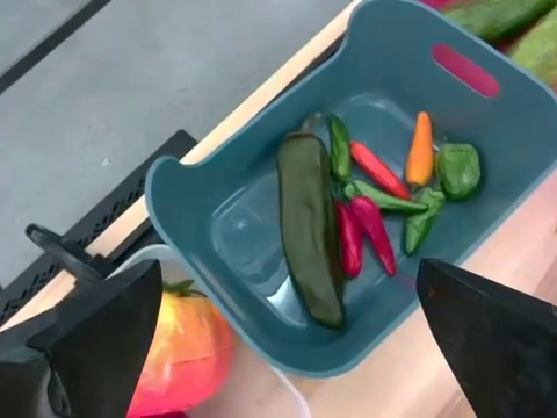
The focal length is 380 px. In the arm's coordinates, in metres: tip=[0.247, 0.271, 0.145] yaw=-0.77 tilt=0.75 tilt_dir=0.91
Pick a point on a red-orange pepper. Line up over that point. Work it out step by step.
Red-orange pepper: pixel (371, 164)
Spot straight below the gripper: (294, 328)
Offset right in the image ≈ 0.058 m
Offset up in the image ≈ 0.108 m
Image right, in the arm's axes = (cos(yaw), sin(yaw)) = (cos(-0.77), sin(-0.77)) = (0.718, -0.696)
Image up, in the arm's axes = (-sin(yaw), cos(yaw)) = (0.696, 0.718)
Move = offset right · image right + offset up · image up = 0.058 · (0.718, -0.696) + 0.108 · (0.696, 0.718) = (0.117, 0.037) m
Target = tip + move = (0.247, 0.271) + (0.117, 0.037) = (0.364, 0.308) m
Length of the move = √(0.117² + 0.037²) = 0.123 m
Lined up already (within 0.02 m)? 0.123 ≥ 0.02, so no
